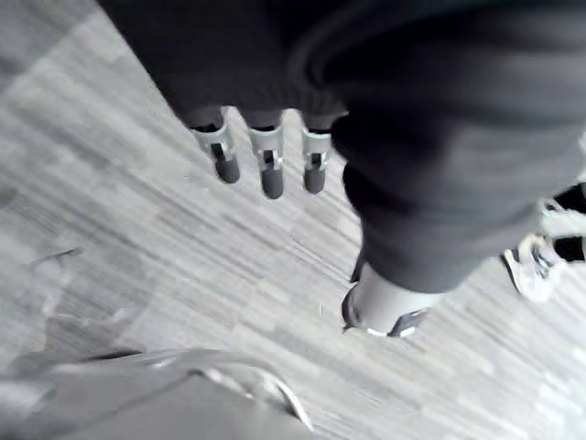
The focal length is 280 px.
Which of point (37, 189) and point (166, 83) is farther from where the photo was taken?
point (37, 189)

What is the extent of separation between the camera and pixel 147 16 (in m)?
0.060

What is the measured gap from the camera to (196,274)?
546 mm

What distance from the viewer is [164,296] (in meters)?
0.525

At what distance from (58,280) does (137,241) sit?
140 mm

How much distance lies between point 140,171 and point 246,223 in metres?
0.225

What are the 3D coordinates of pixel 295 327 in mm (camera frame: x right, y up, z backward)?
(-14, -213, -600)

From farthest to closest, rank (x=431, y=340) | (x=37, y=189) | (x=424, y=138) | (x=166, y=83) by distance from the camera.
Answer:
(x=431, y=340) → (x=37, y=189) → (x=166, y=83) → (x=424, y=138)

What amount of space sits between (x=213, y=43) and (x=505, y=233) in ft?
0.264

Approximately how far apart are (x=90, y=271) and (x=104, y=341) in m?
0.127

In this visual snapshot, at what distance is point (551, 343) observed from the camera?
874 mm

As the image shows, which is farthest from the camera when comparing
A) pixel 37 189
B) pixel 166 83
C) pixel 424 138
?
pixel 37 189

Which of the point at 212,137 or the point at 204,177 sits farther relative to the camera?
the point at 204,177

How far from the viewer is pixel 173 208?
0.545 metres

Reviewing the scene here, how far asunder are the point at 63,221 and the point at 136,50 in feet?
1.875

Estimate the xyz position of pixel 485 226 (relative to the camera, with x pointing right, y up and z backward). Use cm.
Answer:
(4.2, 0.1, -6.2)

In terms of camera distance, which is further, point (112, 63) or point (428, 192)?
point (112, 63)

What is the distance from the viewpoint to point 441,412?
0.718m

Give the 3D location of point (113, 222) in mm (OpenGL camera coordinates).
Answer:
(-351, 15, -514)

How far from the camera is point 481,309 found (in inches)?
31.23

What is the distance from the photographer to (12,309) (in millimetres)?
456

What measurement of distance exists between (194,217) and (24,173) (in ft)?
0.965

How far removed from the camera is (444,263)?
0.236ft
